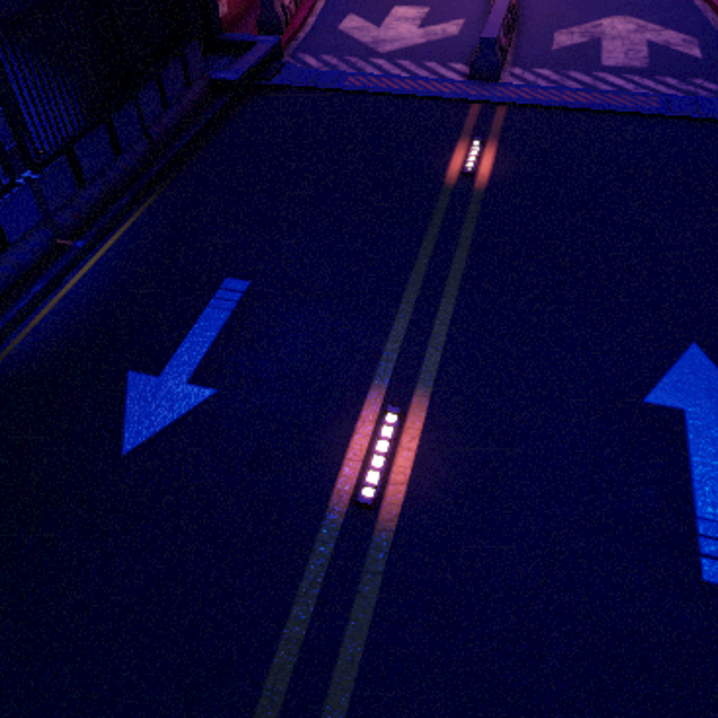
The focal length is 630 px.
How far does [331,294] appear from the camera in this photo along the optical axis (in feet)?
26.5

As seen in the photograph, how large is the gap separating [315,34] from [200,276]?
374 inches

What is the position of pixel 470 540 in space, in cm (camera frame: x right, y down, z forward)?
(97, 160, 570)

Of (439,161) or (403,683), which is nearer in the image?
(403,683)

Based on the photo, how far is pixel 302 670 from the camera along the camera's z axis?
195 inches

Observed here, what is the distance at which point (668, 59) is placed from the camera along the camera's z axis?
517 inches

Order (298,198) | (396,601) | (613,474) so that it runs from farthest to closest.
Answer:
(298,198), (613,474), (396,601)

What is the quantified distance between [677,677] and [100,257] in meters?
8.14

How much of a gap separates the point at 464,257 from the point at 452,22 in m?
9.57

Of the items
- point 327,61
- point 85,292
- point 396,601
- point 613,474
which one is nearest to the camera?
point 396,601

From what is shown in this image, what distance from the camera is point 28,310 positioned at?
25.7 feet

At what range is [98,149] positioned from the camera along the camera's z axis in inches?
357

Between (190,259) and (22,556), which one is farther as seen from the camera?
(190,259)

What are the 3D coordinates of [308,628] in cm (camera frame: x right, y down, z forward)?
(-43, 218, 517)

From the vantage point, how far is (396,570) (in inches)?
217

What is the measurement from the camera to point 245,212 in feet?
31.1

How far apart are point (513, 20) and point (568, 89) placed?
3.27 metres

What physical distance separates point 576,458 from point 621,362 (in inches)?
59.6

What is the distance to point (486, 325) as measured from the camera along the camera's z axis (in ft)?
25.0

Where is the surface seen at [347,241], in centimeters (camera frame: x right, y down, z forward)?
(-19, -169, 888)

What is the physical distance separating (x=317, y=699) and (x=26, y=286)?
6.25 m

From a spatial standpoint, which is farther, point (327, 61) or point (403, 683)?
point (327, 61)

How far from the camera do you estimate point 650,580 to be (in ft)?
17.9
